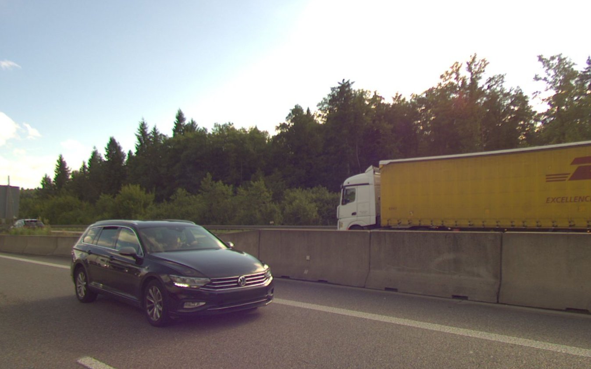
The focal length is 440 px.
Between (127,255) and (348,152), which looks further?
(348,152)

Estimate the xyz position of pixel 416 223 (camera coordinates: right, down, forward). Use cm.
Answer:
(556, 174, 1973)

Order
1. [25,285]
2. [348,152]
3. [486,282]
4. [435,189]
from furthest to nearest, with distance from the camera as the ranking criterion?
[348,152], [435,189], [25,285], [486,282]

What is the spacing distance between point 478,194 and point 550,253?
38.5ft

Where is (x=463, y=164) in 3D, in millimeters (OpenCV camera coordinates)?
(7196, -828, 18390)

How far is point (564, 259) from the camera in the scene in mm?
6562

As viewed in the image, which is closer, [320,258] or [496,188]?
[320,258]

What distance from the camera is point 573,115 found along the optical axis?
5636 centimetres

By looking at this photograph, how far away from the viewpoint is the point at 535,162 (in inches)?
649

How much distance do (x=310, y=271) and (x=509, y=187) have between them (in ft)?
35.9

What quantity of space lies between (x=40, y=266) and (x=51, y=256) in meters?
4.18

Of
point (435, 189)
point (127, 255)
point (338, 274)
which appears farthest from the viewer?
point (435, 189)

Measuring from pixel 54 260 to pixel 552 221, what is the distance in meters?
19.5

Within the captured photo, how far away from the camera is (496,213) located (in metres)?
17.3

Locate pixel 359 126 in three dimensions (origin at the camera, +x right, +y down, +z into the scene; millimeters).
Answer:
(11831, -10216, 80185)

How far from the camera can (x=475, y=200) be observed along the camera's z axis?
58.8 ft

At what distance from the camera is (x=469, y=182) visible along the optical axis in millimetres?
18119

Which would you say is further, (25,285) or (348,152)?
(348,152)

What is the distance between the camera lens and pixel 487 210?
1756cm

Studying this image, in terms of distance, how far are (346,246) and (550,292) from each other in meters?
4.08

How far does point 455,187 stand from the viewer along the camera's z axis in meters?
18.6

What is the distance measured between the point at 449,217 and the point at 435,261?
37.7ft

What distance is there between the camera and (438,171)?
19.2 metres
